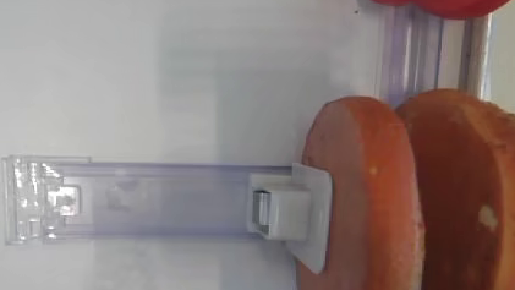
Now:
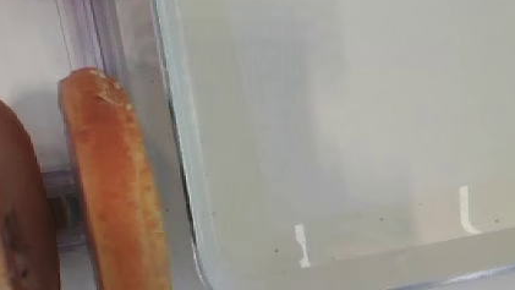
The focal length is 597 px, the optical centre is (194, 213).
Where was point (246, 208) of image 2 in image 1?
hidden
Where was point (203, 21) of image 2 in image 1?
[497, 63]
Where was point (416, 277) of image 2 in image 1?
out of view
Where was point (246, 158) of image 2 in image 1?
hidden
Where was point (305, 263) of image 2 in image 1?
out of view
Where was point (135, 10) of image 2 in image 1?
[444, 43]
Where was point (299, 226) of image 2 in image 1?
out of view
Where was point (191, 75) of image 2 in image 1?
hidden
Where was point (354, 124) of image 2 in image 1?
out of view
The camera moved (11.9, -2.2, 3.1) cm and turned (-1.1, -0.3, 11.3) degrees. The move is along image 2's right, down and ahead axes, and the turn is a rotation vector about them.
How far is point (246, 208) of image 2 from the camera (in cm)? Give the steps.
In image 1: hidden, so can't triangulate
Depth: about 25.6 cm
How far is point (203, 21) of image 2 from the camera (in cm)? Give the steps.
In image 1: (497, 63)
Lens distortion: small
With the camera's turn undone = (497, 63) rotated by (1.1, 0.3, -11.3) degrees = (466, -7)
Disparity in x = 466 - 203 = 263 px
Pixels from centre = 466 - 194 = 272 px
Depth = (focal length * move right - pixels from centre * move ahead) / disparity = (597 * 11.9 - 272 * 3.1) / 263 = (7104.3 - 843.2) / 263 = 6261.1 / 263 = 23.8 cm
